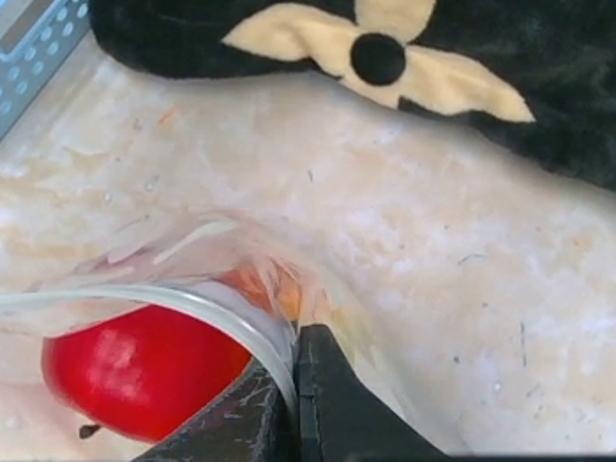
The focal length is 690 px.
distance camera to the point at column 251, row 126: 0.411 metres
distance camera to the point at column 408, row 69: 0.359 metres
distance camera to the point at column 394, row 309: 0.381 metres
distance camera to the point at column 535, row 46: 0.314 metres
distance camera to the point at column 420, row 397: 0.366 metres
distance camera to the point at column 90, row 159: 0.399 metres
